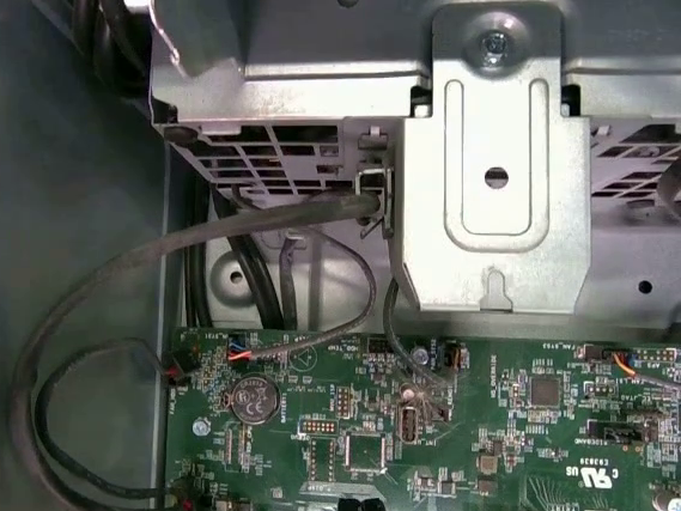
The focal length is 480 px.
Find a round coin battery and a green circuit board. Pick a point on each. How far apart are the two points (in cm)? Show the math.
Round coin battery: at (254, 399), depth ~ 20.4 cm
Green circuit board: at (395, 442), depth ~ 20.3 cm
Offset across the image ~ 6.3 cm
Depth offset = 20.4 - 20.3 = 0.1 cm
Total distance = sqrt(offset across the image**2 + depth offset**2) = sqrt(6.3**2 + 0.1**2) = 6.3 cm
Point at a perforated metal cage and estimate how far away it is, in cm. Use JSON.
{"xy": [274, 152], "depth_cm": 16.5}
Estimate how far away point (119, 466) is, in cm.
17.6
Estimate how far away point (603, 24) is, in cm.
12.4
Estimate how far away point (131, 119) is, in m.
0.18
